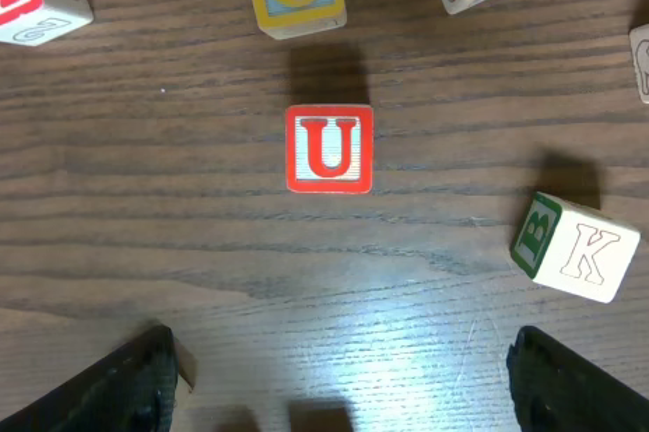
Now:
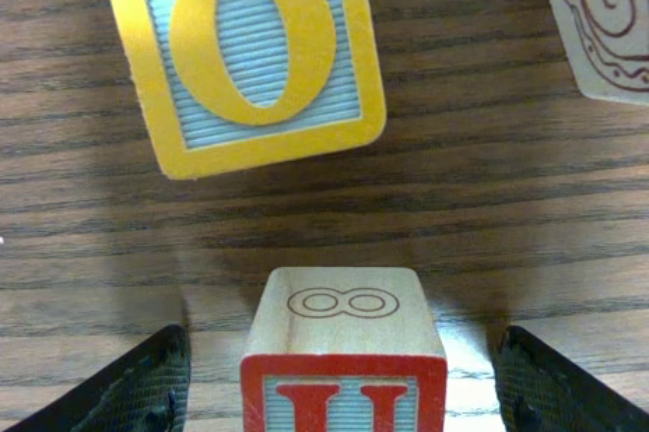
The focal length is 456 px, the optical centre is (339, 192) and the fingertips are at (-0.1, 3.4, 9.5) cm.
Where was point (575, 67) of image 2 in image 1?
out of view
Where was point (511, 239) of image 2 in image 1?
[418, 90]
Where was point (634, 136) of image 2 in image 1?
[476, 34]
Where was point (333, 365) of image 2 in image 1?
[324, 111]
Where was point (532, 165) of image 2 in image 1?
[425, 50]
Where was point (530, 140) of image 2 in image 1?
[424, 37]
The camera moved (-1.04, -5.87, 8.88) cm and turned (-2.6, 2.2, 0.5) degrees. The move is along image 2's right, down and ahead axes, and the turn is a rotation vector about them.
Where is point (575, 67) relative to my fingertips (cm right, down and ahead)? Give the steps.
Same point in image 1: out of view, so can't triangulate
Estimated depth ≈ 8.1 cm
Right of the camera = (x − centre x) × depth / focal length = (575 − 339) × 8.1 / 456 = 4.2 cm
Down from the camera = (y − centre y) × depth / focal length = (67 − 192) × 8.1 / 456 = -2.2 cm
Offset = (right, down, depth) − fingertips = (4.2, -2.2, 8.1) − (-0.1, 3.4, 9.5) = (4.3, -5.6, -1.4) cm
Between the fingers? no
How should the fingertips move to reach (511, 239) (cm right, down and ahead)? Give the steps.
Same point in image 1: (418, 90)
Lens distortion: small
Corrected for the turn = (418, 90) rotated by (2.6, -2.2, -0.5) degrees = (400, 68)
Parallax in y = 68 − 239 = -171 px
Pixels from centre = 68 − 192 = -124 px
Depth = (focal length × move down − pixels from centre × move ahead) / parallax = (456 × (-5.87) − (-124) × 8.88) / (-171) = (-2676.72 − (-1101.12)) / (-171) = -1575.6 / (-171) = 9.2 cm
Right of the camera = (x − centre x) × depth / focal length = (511 − 339) × 9.2 / 456 = 3.5 cm
Down from the camera = (y − centre y) × depth / focal length = (239 − 192) × 9.2 / 456 = 0.9 cm
Offset = (right, down, depth) − fingertips = (3.5, 0.9, 9.2) − (-0.1, 3.4, 9.5) = (3.6, -2.5, -0.3) cm
Between the fingers? no
